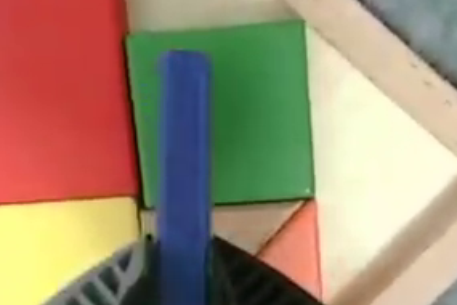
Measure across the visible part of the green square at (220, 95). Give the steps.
True size: about 3.6 cm
Edge pixels: (215, 27), (229, 206)
Apparent size = sqrt((229 - 215)^2 + (206 - 27)^2) = 180 px
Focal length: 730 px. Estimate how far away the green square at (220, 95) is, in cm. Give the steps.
Depth = focal length * true size / apparent size = 730 * 3.6 / 180 = 14.6 cm
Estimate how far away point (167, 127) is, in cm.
13.1
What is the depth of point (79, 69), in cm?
14.3
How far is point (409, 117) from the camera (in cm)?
14.4
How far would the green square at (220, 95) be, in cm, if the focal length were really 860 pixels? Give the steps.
Depth = focal length * true size / apparent size = 860 * 3.6 / 180 = 17.2 cm
